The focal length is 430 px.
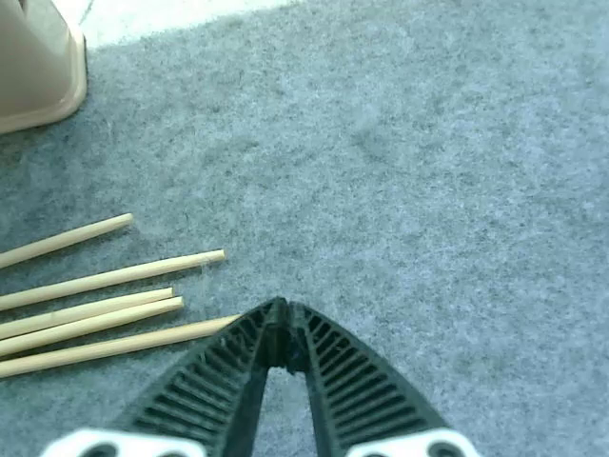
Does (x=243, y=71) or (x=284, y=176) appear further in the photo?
(x=243, y=71)

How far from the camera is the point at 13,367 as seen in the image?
0.158 metres

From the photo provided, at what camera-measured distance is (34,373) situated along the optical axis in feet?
0.529

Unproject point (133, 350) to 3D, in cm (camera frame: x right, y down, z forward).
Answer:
(-6.8, 4.6, 16.2)

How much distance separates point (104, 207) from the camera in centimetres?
19.0

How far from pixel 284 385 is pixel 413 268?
0.220 feet

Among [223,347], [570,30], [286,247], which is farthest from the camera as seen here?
[570,30]

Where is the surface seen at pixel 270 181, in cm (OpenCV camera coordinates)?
(-2.0, -2.1, 19.2)

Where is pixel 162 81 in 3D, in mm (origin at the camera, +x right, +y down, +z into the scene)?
(-78, -75, 220)

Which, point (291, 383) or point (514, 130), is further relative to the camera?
point (514, 130)

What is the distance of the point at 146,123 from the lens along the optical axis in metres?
0.209

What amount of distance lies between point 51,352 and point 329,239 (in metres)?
0.114

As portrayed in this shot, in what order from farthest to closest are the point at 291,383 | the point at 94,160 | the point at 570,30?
the point at 570,30
the point at 94,160
the point at 291,383

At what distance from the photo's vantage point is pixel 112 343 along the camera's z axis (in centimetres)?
16.0

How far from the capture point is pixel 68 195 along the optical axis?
0.194 m

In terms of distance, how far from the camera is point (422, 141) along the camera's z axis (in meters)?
0.198

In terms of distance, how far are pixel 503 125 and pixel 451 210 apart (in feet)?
0.173

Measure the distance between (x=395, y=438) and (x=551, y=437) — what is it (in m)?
0.101

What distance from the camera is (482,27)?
0.226 metres

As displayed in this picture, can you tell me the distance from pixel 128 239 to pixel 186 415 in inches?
4.70

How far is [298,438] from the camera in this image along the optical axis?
14.9 cm

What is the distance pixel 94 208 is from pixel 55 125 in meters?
0.055

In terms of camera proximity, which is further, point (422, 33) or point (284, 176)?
point (422, 33)
